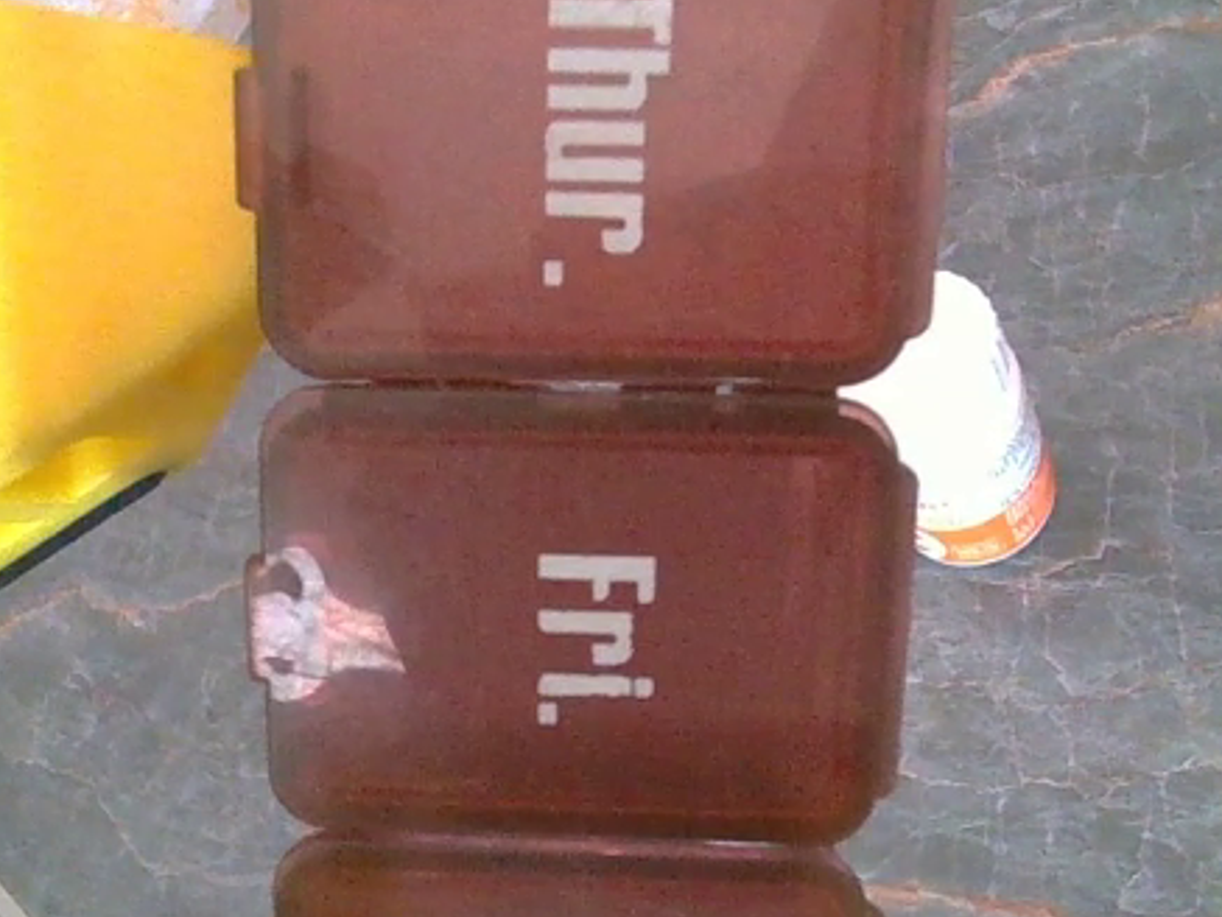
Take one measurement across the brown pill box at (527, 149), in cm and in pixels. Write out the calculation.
Physical span: about 4.2 cm
Edge pixels: (241, 149), (943, 149)
Span in pixels = 943 - 241 = 702 px
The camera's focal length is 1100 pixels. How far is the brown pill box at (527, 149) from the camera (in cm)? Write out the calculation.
Distance = focal length * physical span / span in pixels = 1100 * 4.2 / 702 = 6.6 cm
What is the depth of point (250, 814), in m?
0.399
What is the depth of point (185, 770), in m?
0.425
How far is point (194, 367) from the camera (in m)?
0.077
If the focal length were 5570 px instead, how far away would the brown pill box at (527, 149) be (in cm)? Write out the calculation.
Distance = focal length * physical span / span in pixels = 5570 * 4.2 / 702 = 33.3 cm
